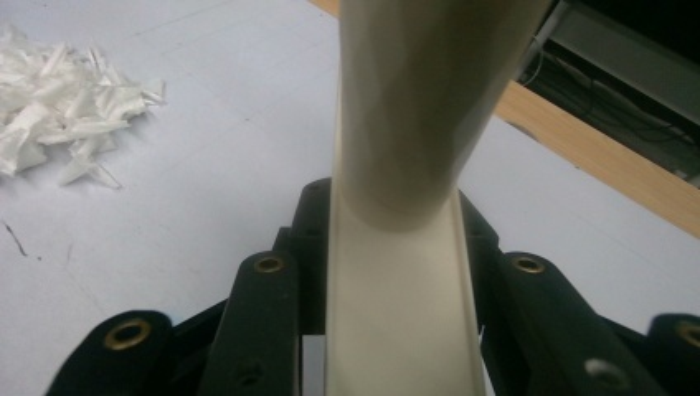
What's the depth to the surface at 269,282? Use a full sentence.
The surface at 269,282 has a depth from the camera of 6.7 cm.
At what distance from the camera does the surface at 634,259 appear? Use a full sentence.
The camera is separated from the surface at 634,259 by 23.7 cm.
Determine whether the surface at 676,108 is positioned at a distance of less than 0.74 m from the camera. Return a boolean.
False
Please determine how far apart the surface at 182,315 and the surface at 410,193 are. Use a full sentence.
Measured point to point, the surface at 182,315 and the surface at 410,193 are 13.9 cm apart.
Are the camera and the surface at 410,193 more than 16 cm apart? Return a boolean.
False
